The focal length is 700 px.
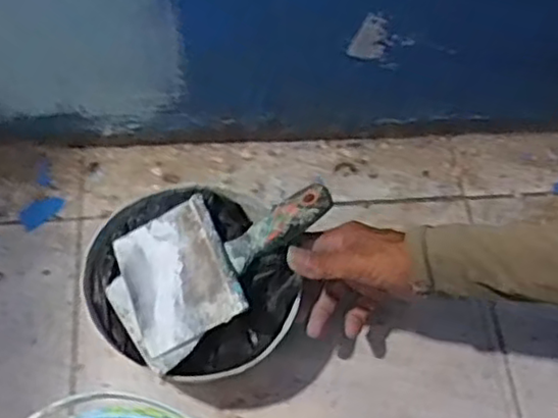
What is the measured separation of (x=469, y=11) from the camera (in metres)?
0.627

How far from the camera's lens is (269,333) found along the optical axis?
593 mm

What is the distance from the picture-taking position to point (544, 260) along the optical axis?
0.502 m

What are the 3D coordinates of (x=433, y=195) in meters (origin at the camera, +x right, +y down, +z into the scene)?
(0.163, -0.015, 0.746)

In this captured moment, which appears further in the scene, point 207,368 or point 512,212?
point 512,212

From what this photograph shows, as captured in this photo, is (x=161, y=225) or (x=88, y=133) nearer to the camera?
(x=161, y=225)

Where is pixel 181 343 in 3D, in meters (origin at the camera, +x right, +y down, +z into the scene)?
(-0.078, 0.107, 0.561)

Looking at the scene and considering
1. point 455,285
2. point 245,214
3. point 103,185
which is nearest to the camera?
point 455,285

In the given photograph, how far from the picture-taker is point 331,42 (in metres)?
0.645

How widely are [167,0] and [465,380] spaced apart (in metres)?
0.433

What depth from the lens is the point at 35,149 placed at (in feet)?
2.434

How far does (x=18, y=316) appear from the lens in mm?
659

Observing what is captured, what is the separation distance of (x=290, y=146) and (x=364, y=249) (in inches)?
8.91

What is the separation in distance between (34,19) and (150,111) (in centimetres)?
15.4

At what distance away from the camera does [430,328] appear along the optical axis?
0.672 metres

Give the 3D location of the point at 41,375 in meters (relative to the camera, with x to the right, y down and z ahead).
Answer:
(-0.214, 0.150, 0.628)

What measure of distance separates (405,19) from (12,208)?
0.429m

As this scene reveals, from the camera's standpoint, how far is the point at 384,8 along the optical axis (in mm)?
613

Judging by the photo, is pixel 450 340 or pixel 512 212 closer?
pixel 450 340

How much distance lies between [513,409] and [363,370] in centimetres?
14.1

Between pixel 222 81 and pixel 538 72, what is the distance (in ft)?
1.034

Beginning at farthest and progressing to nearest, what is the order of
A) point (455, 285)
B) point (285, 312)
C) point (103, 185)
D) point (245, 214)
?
point (103, 185) > point (245, 214) > point (285, 312) > point (455, 285)

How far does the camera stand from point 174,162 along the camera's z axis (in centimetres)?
75.1
